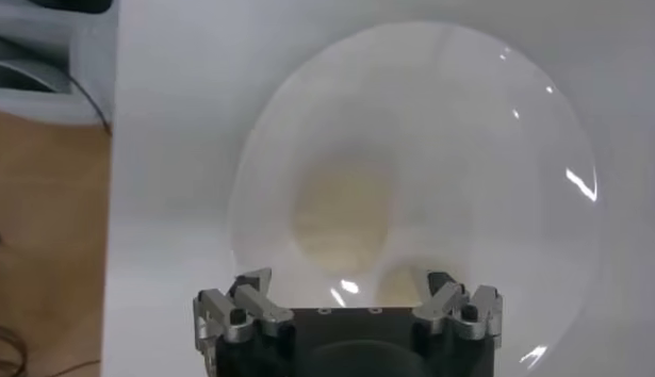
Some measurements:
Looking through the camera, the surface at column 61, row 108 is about 0.728 meters away.
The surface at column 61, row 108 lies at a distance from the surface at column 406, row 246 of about 0.782 meters.
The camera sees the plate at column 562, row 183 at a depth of 0.321 meters.
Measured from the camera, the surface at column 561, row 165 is 0.319 meters away.
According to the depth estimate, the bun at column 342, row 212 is 0.298 meters from the camera.
